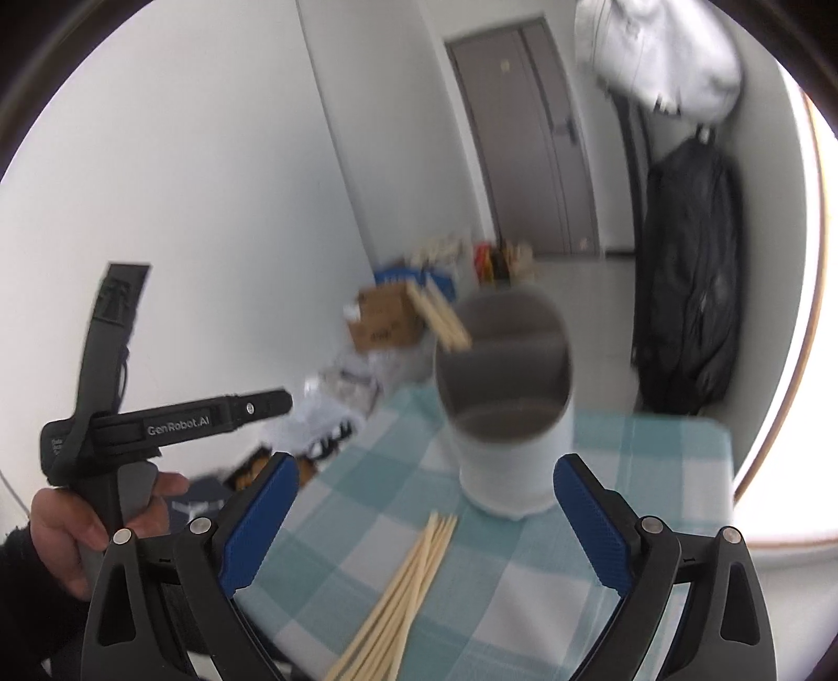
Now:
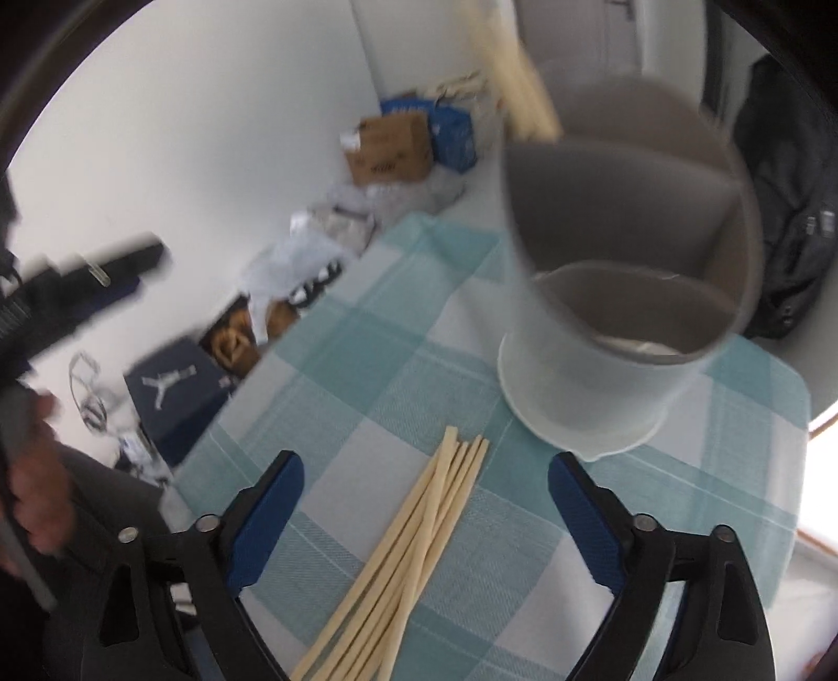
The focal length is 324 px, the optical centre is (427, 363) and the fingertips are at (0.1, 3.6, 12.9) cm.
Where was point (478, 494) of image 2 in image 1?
[453, 547]
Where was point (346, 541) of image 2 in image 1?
[371, 583]
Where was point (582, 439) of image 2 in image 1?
[510, 506]
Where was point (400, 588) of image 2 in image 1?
[405, 606]
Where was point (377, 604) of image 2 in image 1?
[391, 618]
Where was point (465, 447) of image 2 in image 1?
[443, 520]
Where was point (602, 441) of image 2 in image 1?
[522, 504]
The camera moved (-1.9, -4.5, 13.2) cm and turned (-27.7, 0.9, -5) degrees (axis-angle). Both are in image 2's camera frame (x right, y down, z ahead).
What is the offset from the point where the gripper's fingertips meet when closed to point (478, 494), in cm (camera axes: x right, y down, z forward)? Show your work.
Match in image 1: (453, 547)
Lens distortion: too large to triangulate
Depth ~ 16.7 cm
Right of the camera ~ 2.8 cm
Down from the camera ~ 7.2 cm
From the fingertips = (right, down, depth) - fingertips = (2.8, 7.2, 16.7) - (0.1, 3.6, 12.9) = (2.7, 3.6, 3.8) cm
Would the fingertips close on that exact spot? no
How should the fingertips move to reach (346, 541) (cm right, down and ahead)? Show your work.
Match in image 1: (371, 583)
Lens distortion: too large to triangulate
Depth ~ 16.3 cm
Right of the camera ~ -4.7 cm
Down from the camera ~ 10.3 cm
From the fingertips = (right, down, depth) - fingertips = (-4.7, 10.3, 16.3) - (0.1, 3.6, 12.9) = (-4.8, 6.7, 3.4) cm
Would the fingertips close on that exact spot? no
